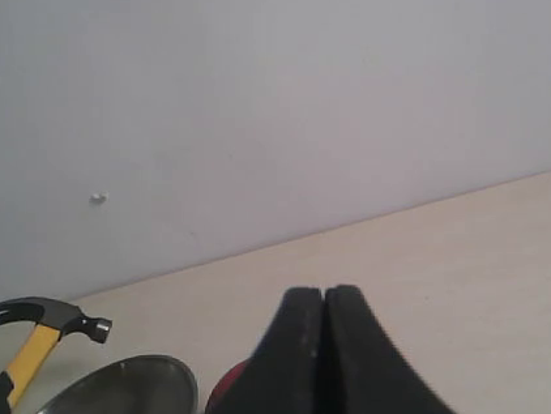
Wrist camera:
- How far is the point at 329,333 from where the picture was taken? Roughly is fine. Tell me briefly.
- The distance between the lens and the point at 329,333 is 0.10m.
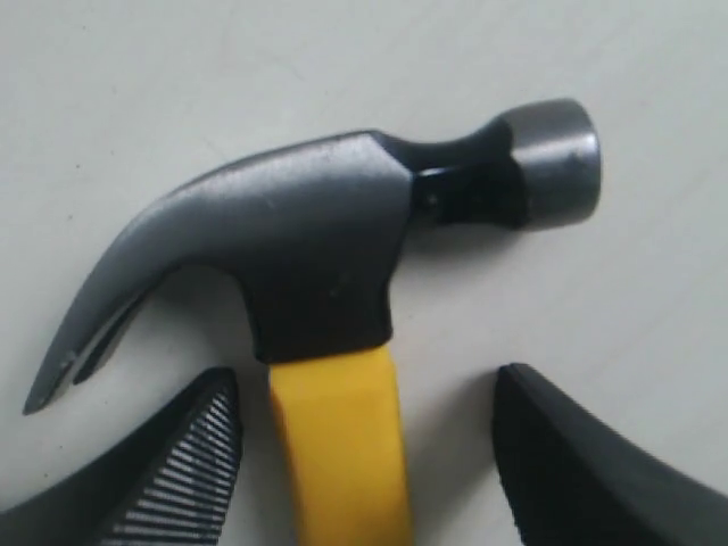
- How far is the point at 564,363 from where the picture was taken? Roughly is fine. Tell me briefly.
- The distance between the lens and the point at 564,363 is 0.12m.
